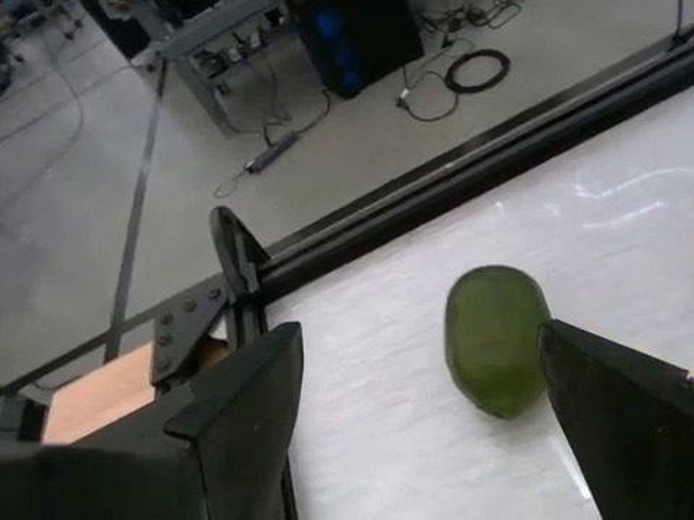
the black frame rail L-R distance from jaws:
right by 2.5 inches
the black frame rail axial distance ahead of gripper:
8.7 inches
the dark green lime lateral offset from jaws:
right by 1.7 inches
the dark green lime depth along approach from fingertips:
3.1 inches
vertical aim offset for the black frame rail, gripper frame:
up by 0.5 inches
